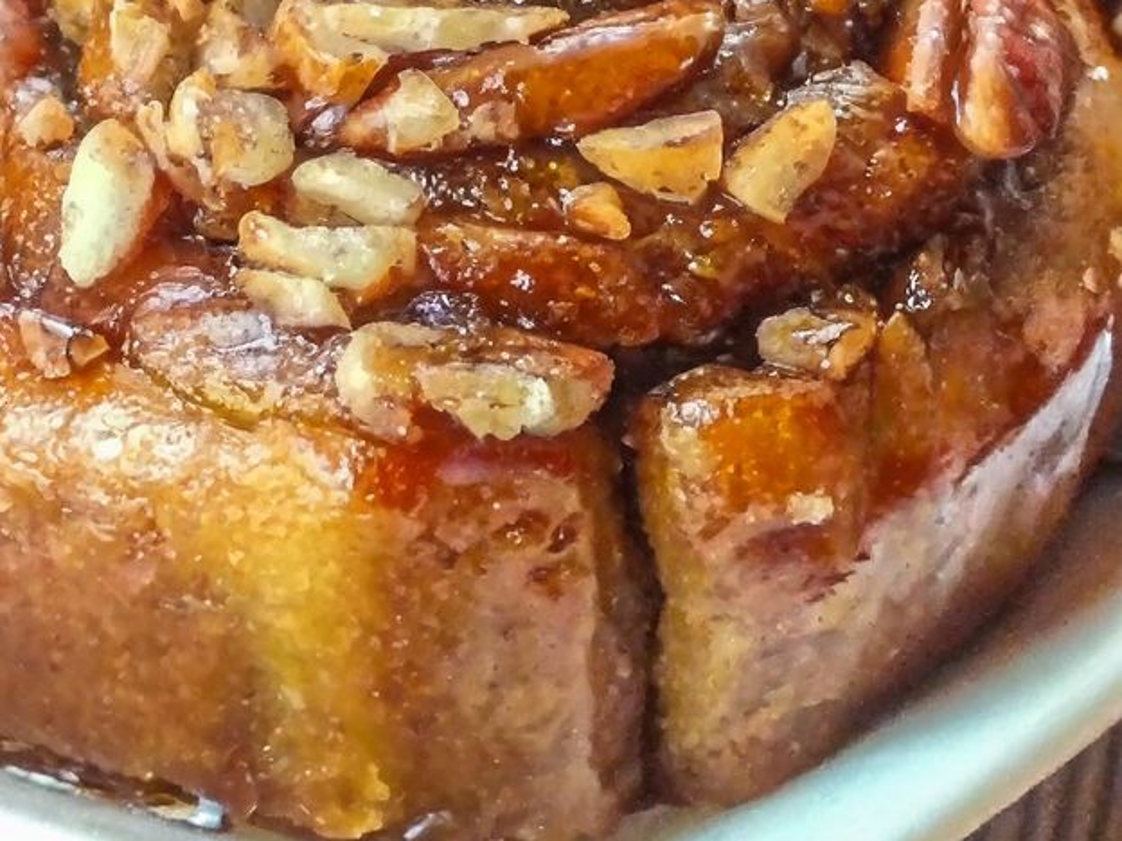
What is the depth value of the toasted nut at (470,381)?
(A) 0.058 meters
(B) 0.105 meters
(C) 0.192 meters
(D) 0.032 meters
C
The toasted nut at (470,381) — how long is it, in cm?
1.7 centimeters
